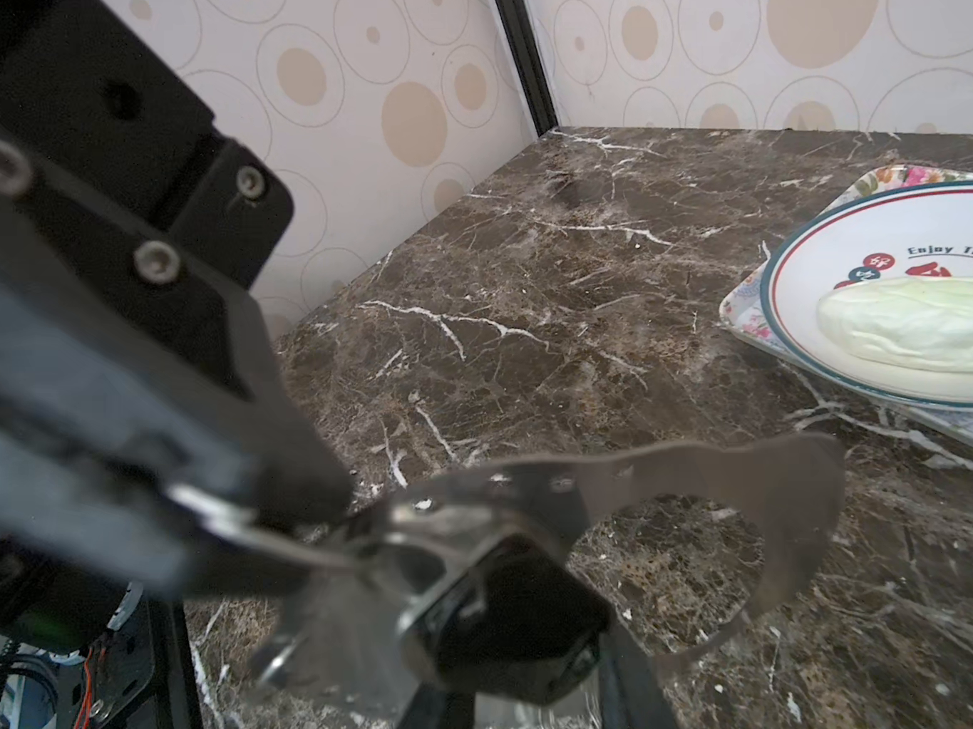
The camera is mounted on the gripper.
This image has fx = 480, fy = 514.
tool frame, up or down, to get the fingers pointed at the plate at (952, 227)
up
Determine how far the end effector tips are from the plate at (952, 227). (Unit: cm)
39.9 cm
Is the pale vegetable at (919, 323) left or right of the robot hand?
right
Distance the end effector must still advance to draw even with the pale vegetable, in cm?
17.7 cm
